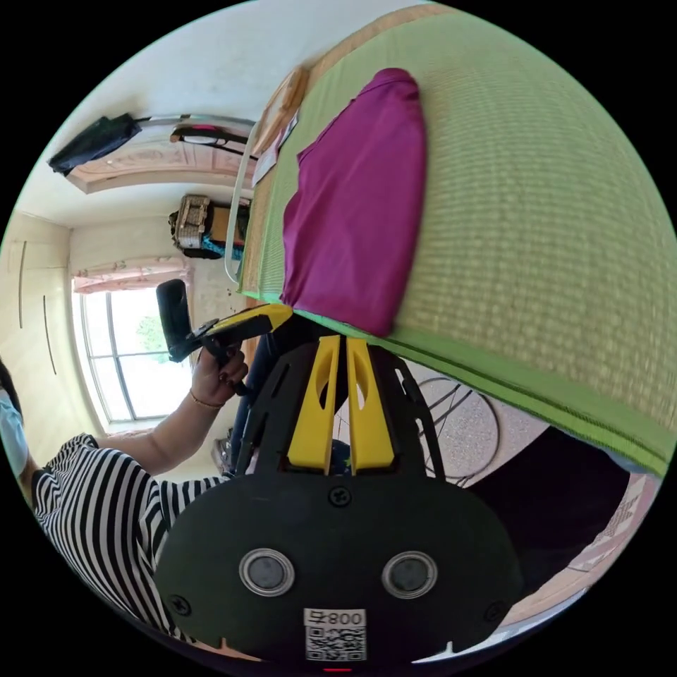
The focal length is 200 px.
> Estimate how far from the lens the point at 472,430 is. (Unit: centimetres)
58.2 cm
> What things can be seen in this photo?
A folded cloth on a woven mat, a gripper, a person holding another gripper, a window and some bags or items by the wall.
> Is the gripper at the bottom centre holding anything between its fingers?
No, its two fingers are not holding anything.
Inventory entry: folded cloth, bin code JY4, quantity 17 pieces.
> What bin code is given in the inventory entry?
JY4
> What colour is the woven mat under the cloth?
Light green
